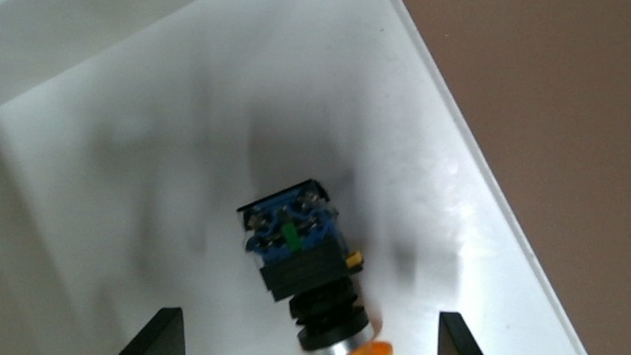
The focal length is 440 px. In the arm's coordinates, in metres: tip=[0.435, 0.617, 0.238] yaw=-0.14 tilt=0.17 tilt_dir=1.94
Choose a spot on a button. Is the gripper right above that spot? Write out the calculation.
Button: pixel (311, 279)
Going straight down, the gripper lands at: (316, 317)
Error right in the picture ~ -0.001 m
Error up in the picture ~ 0.016 m
Picture right, in the arm's axes = (cos(yaw), sin(yaw)) = (cos(-0.14), sin(-0.14)) = (0.990, -0.140)
Picture up, in the arm's axes = (-sin(yaw), cos(yaw)) = (0.140, 0.990)
Move = error right * picture right + error up * picture up = -0.001 * (0.990, -0.140) + 0.016 * (0.140, 0.990) = (0.001, 0.016) m
New position = tip + move = (0.435, 0.617) + (0.001, 0.016) = (0.436, 0.633) m
Distance to move = sqrt(0.001**2 + 0.016**2) = 0.016 m
Lined up (within 0.02 m)? 0.016 < 0.02, so yes
